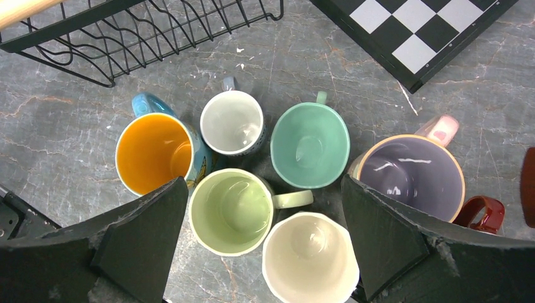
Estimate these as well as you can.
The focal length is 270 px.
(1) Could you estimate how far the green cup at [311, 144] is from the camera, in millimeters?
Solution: 353 millimeters
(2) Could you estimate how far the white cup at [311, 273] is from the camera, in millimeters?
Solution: 243 millimeters
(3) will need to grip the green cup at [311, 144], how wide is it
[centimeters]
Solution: 8.9 centimeters
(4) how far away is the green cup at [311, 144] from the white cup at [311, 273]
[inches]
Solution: 6.4 inches
